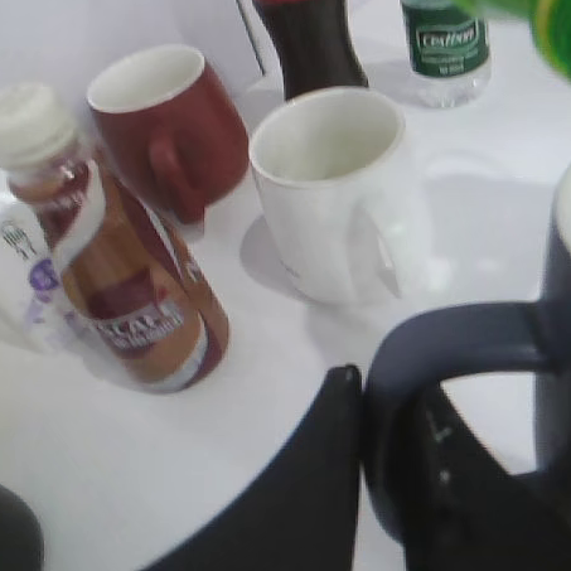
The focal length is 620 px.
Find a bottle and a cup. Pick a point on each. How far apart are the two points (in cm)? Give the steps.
Bottle: pixel (131, 277), depth: about 27.4 cm
Cup: pixel (168, 120), depth: about 38.6 cm
Gap across the image: about 9.4 cm
Depth gap = 38.6 - 27.4 = 11.2 cm
Straight-line distance = sqrt(gap across the image^2 + depth gap^2) = sqrt(9.4^2 + 11.2^2) = 14.6 cm
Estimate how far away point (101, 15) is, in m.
0.437
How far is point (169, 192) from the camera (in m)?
0.378
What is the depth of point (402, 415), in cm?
9.7
